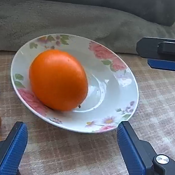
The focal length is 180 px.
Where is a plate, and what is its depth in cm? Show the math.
Pixel: (123, 100)
Edge pixels: (11, 61), (138, 105)
Apparent size = √((138 - 11)² + (105 - 61)²) = 134 px
Physical size ≈ 17.8 cm
Distance from the camera = focal length × physical size / apparent size = 180 × 17.8 / 134 = 23.9 cm
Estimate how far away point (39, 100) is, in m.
0.21
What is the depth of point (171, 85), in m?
0.35
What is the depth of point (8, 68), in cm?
25.9
